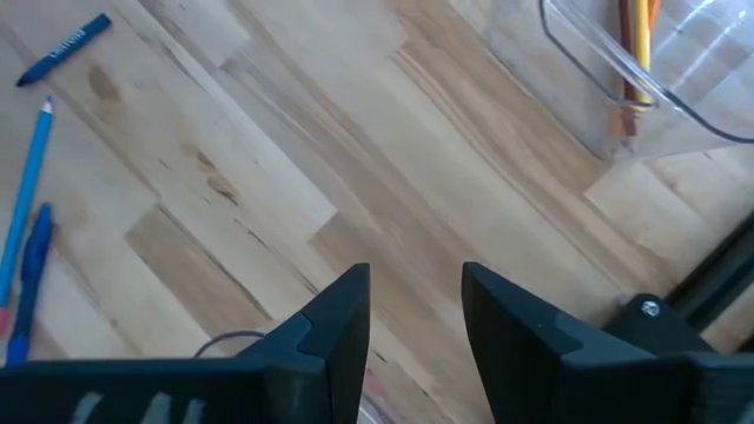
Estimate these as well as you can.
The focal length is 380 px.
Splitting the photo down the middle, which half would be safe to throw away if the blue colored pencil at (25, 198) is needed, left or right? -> Right.
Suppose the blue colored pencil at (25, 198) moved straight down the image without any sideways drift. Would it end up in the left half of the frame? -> Yes.
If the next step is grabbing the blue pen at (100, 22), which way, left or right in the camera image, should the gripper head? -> Left.
